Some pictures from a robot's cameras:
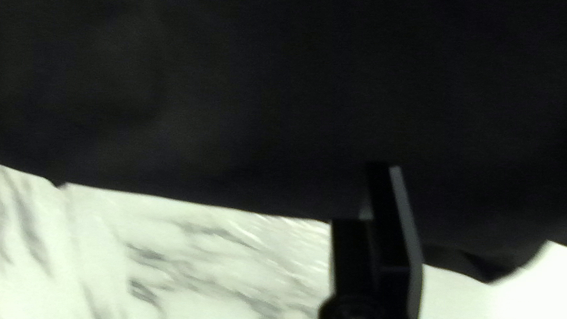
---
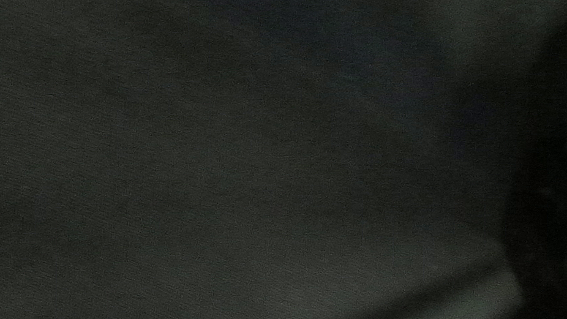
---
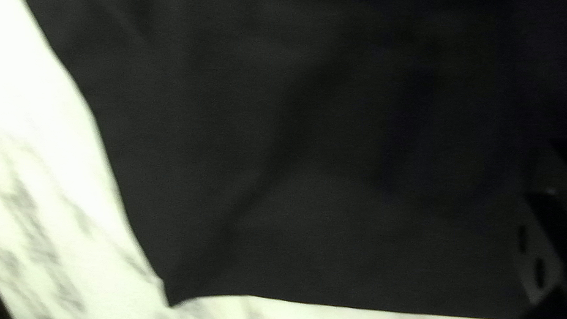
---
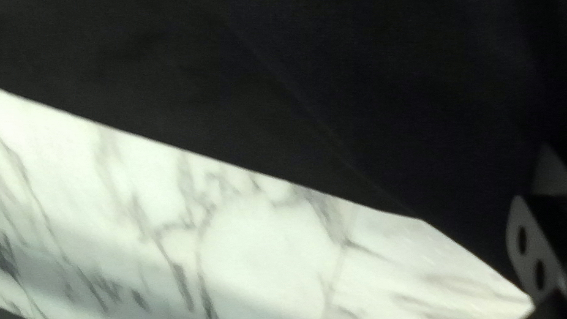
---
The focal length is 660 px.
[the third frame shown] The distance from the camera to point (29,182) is 49.8 cm.
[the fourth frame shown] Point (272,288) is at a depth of 52.0 cm.
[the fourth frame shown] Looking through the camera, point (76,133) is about 47.8 cm away.
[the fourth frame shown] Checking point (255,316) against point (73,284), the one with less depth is point (255,316).
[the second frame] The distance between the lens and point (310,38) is 14.5 cm.
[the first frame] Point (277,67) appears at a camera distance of 23.2 cm.
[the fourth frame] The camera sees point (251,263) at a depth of 50.7 cm.
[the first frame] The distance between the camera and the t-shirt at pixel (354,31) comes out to 21.6 cm.
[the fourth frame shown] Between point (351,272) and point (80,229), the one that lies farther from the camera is point (80,229).
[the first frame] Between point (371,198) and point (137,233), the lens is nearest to point (371,198).
